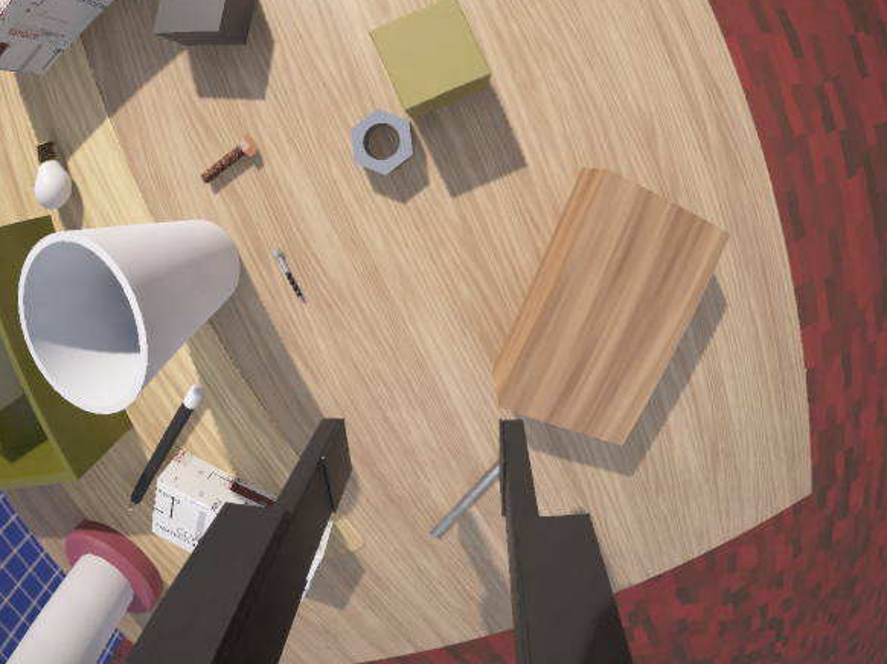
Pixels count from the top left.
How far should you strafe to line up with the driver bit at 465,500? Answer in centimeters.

1.1 centimeters to the right.

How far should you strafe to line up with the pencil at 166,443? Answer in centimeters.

16.8 centimeters to the left.

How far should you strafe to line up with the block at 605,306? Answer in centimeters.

7.1 centimeters to the right.

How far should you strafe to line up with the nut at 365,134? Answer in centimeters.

3.0 centimeters to the left.

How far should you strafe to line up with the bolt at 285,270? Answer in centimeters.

7.4 centimeters to the left.

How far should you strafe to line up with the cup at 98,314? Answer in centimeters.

14.4 centimeters to the left.

